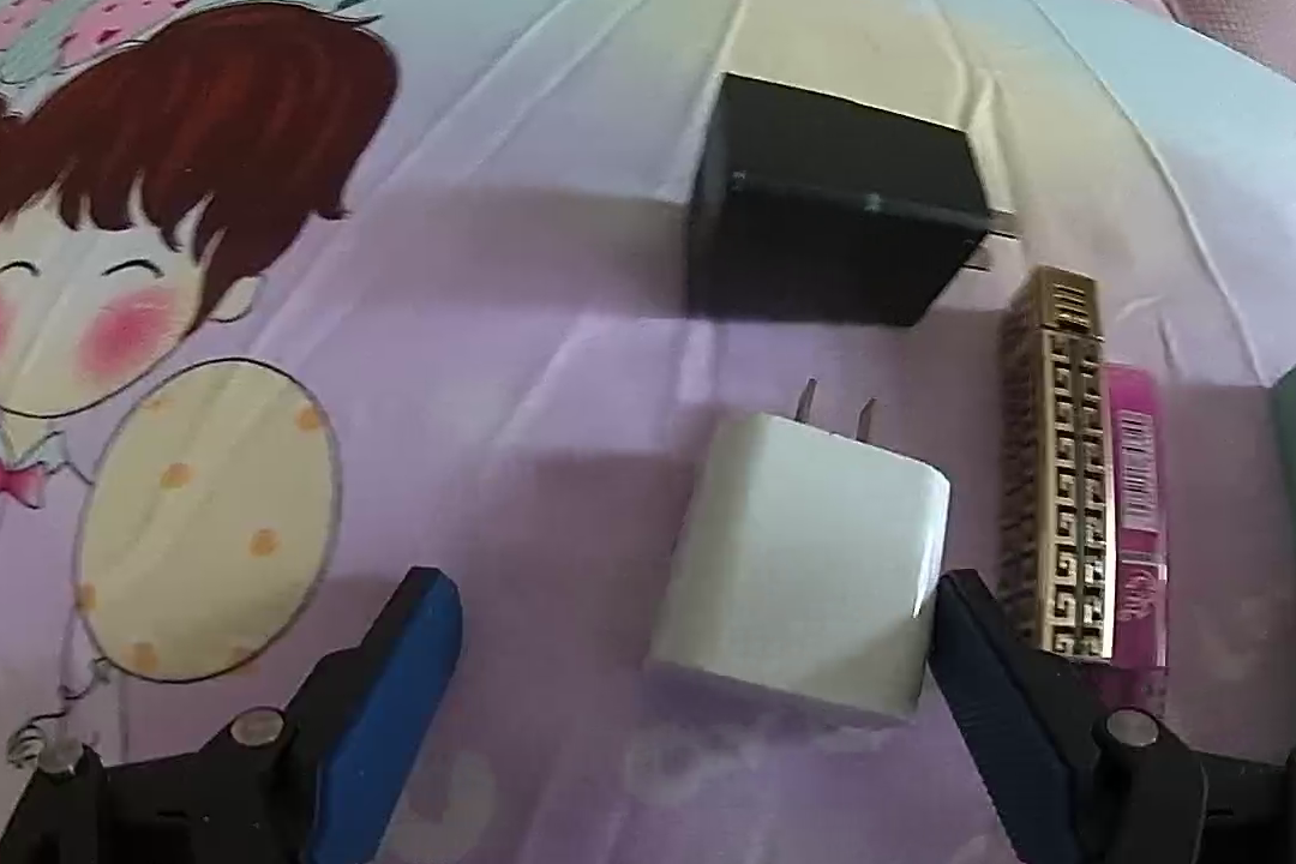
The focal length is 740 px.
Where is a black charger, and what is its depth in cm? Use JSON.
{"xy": [835, 203], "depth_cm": 11.9}
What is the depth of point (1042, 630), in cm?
11.1
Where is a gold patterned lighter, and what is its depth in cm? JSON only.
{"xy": [1056, 457], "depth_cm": 12.3}
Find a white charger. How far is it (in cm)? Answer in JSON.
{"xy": [803, 564], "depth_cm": 10.6}
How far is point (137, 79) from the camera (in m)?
0.166
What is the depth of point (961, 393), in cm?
14.6
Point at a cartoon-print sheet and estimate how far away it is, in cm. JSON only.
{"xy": [498, 353], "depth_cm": 13.9}
